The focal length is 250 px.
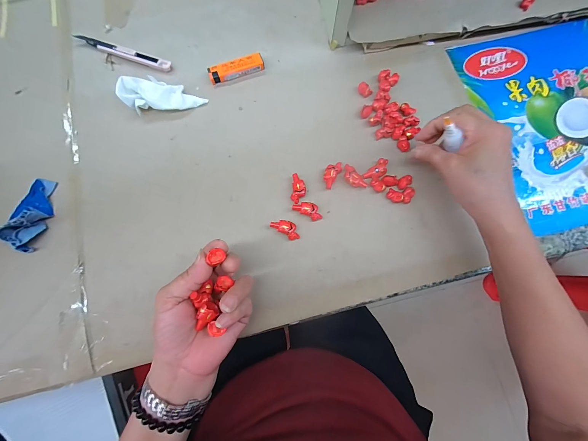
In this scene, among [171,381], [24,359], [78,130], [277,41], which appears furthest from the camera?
[277,41]

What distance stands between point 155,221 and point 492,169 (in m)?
0.37

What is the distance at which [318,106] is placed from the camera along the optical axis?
0.36 meters

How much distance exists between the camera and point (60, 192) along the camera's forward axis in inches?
13.07

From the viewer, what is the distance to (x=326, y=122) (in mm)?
353

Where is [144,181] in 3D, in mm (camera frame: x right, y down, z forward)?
(-185, -49, 310)

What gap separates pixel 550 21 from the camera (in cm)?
37.5

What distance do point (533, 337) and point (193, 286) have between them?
0.33 metres

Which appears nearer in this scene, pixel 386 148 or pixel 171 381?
pixel 171 381

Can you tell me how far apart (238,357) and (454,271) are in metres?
0.35

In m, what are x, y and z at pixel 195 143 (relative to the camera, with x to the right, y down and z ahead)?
(-0.133, -0.104, 0.337)

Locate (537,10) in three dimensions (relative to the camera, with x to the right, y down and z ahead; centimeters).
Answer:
(36.0, -31.0, 36.9)

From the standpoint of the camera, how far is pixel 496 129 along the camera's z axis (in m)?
0.24

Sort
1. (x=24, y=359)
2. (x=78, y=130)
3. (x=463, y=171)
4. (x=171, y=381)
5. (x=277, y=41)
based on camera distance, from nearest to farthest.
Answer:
(x=171, y=381) → (x=463, y=171) → (x=24, y=359) → (x=78, y=130) → (x=277, y=41)

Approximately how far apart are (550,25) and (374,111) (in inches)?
12.45

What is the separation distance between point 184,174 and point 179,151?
33 mm

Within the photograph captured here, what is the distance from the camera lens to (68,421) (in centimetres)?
45.2

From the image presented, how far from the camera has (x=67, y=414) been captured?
1.488 ft

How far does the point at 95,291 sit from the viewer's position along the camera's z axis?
11.79 inches

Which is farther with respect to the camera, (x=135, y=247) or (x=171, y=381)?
(x=135, y=247)

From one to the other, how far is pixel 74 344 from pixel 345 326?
386 millimetres

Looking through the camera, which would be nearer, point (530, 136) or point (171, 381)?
point (171, 381)

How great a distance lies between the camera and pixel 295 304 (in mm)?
307
